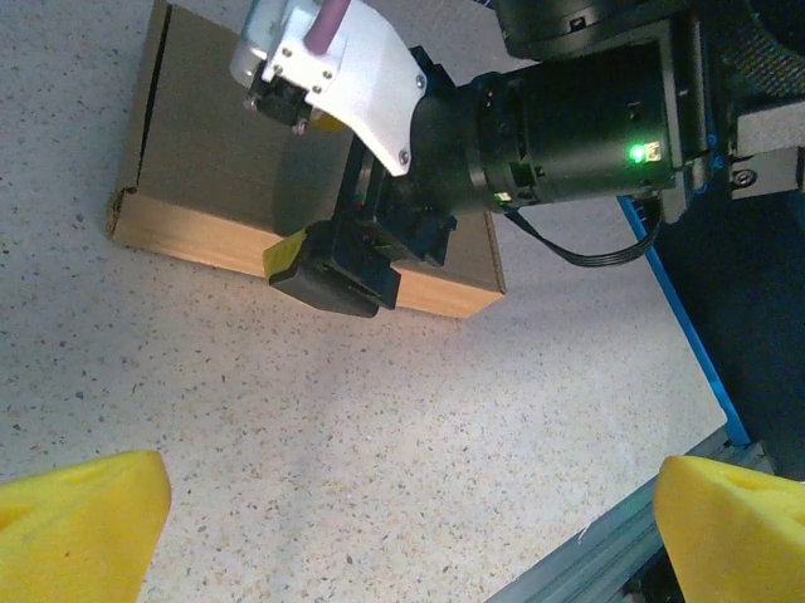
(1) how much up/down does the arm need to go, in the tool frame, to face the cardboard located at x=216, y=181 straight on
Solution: 0.006 metres up
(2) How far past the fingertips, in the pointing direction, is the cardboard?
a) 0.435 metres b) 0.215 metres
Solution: b)
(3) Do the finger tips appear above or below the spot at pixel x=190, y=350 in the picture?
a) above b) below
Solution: b)
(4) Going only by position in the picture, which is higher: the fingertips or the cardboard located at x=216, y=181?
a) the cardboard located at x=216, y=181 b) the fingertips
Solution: a)
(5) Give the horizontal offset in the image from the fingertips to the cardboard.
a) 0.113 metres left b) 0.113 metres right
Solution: a)
